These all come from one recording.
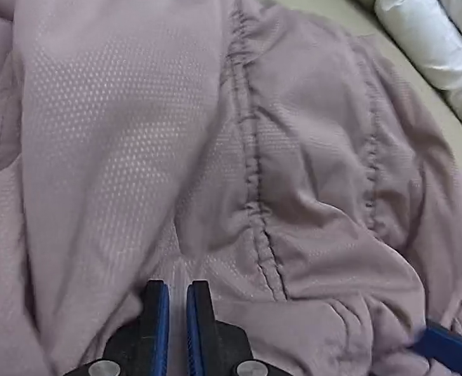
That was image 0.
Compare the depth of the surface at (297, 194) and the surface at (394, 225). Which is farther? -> The surface at (394, 225)
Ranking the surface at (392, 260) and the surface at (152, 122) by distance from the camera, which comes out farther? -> The surface at (392, 260)
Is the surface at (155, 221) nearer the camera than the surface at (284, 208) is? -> Yes
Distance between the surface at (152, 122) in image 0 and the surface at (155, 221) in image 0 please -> 3.0 cm
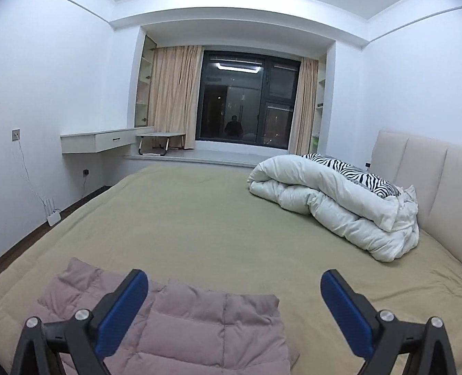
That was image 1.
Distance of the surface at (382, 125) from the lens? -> 186.7 cm
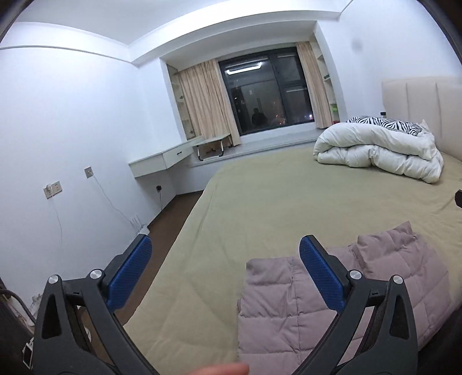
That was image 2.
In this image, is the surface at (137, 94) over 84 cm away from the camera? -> Yes
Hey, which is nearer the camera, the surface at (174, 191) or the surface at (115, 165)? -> The surface at (115, 165)
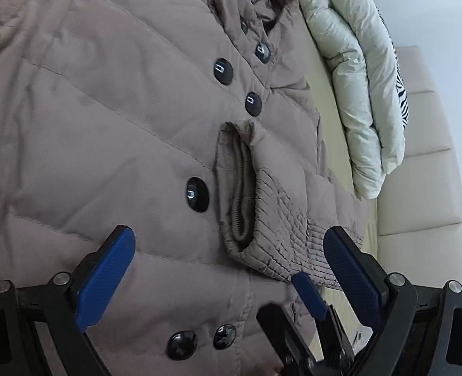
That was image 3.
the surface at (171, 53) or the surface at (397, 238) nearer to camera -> The surface at (171, 53)
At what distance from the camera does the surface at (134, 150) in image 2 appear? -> 196.6 cm
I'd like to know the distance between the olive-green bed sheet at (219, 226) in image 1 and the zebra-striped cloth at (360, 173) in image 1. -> 75.4 cm
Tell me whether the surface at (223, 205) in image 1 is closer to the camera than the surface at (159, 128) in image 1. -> Yes
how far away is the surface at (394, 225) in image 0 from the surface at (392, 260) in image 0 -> 2.5 cm
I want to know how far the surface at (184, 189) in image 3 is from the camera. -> 17.7 cm
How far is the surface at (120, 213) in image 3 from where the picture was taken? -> 13.2 cm
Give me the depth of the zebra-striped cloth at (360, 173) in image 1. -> 93.8 cm
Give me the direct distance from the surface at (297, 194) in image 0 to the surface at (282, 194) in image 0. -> 0.6 cm
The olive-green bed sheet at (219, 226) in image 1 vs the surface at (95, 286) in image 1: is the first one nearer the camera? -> No
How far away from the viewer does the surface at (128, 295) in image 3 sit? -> 12.9 cm
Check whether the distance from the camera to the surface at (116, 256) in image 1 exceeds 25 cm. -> Yes
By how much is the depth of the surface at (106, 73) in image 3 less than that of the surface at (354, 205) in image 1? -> 65.2 cm
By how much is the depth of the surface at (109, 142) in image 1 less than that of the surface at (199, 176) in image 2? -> 65.6 cm
